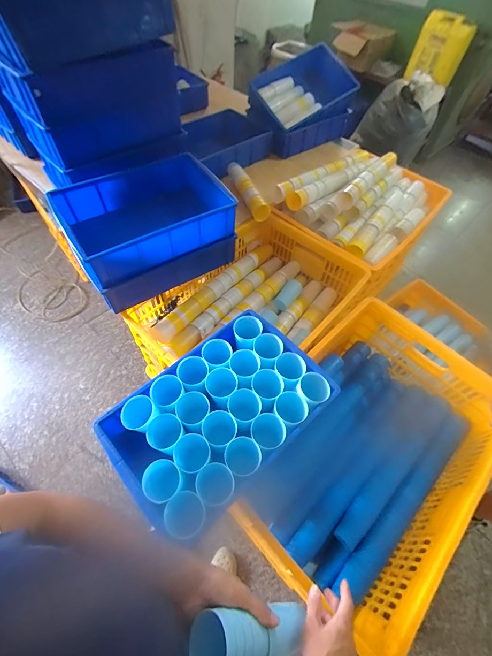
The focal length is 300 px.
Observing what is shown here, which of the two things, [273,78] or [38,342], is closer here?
[273,78]

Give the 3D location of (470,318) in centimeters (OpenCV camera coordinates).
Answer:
(95.4, -4.2, 127.1)

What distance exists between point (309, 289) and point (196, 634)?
94.5 centimetres

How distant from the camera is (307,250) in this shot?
3.383 feet

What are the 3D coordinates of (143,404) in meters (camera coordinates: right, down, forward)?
(-0.191, 0.141, 0.553)

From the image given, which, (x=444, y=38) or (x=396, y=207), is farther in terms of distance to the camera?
(x=444, y=38)

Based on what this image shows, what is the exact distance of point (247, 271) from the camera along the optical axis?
3.451 ft

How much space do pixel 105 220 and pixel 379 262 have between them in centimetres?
80.8

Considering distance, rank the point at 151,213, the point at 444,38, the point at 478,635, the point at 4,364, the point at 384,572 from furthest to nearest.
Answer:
1. the point at 444,38
2. the point at 4,364
3. the point at 478,635
4. the point at 151,213
5. the point at 384,572

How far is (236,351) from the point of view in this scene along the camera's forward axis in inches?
24.42

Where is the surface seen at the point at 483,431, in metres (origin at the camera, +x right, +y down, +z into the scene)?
(0.600, 0.262, 0.756)

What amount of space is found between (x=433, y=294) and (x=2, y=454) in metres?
1.991

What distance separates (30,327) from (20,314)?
0.310ft

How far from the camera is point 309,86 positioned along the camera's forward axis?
3.832ft

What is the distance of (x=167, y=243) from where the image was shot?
2.292ft

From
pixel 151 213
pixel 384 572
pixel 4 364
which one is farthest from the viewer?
pixel 4 364

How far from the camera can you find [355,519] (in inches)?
28.24

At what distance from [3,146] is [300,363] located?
1.288 meters

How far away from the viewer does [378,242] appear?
965mm

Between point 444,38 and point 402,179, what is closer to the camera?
point 402,179

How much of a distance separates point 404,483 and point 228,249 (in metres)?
0.757

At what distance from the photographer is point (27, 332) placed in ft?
4.954

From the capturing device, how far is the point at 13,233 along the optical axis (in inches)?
72.69
